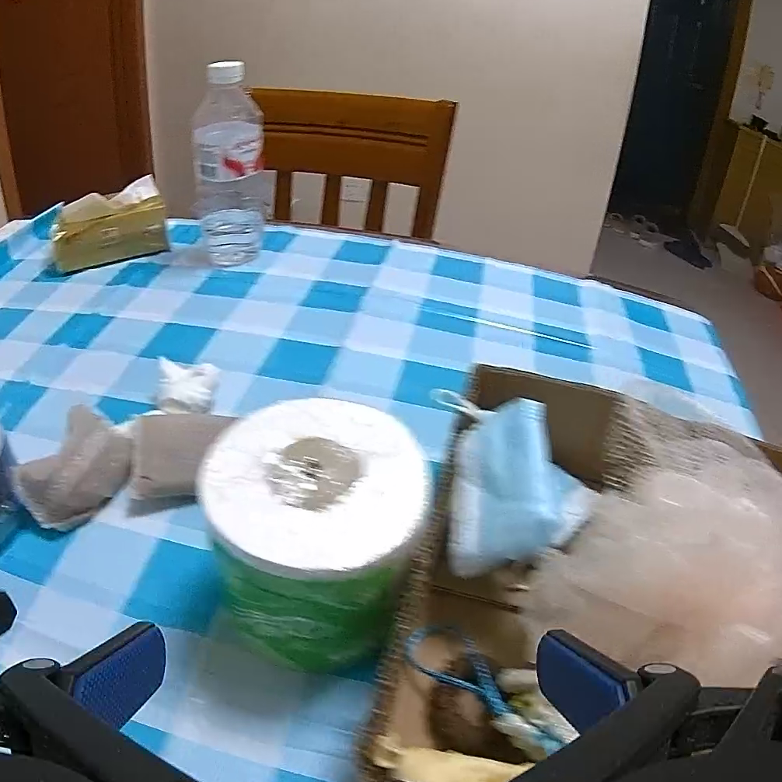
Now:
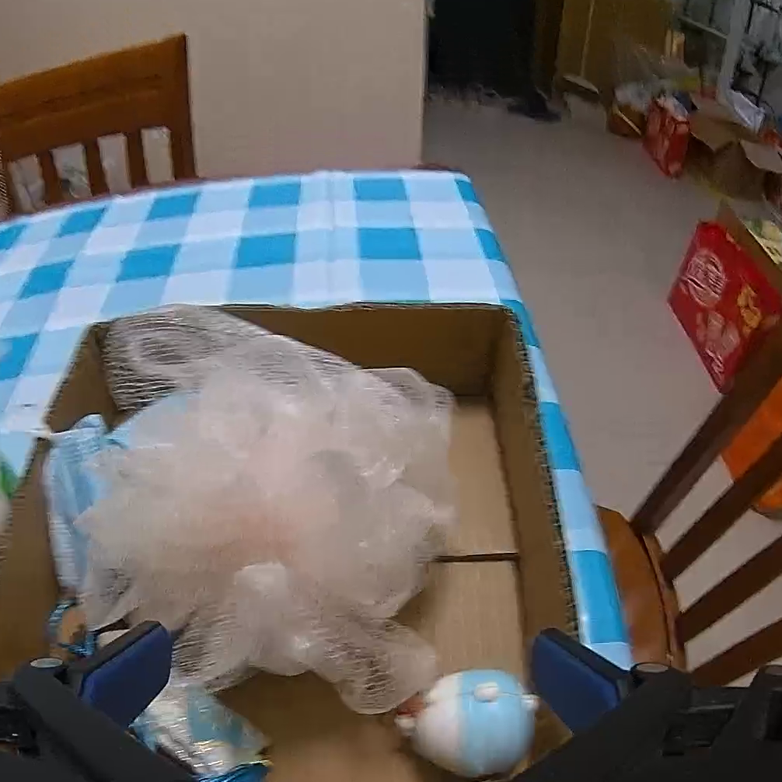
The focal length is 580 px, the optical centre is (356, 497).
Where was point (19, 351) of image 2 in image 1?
[318, 359]
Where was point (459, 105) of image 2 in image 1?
[620, 232]
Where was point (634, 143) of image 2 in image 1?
[774, 304]
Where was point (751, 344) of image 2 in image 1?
out of view
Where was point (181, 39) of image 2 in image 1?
[452, 107]
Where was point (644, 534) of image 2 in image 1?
hidden
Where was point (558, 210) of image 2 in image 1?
hidden
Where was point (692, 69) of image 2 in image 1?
out of view
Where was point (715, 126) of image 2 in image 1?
out of view
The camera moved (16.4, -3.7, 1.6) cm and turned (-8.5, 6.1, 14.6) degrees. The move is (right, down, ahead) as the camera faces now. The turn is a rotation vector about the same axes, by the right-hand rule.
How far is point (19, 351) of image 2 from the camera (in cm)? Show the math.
In image 1: (318, 359)
Lens distortion: too large to triangulate
Depth ≈ 40.8 cm
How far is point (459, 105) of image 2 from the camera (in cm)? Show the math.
In image 1: (620, 232)
Lens distortion: too large to triangulate
Depth ≈ 253.5 cm
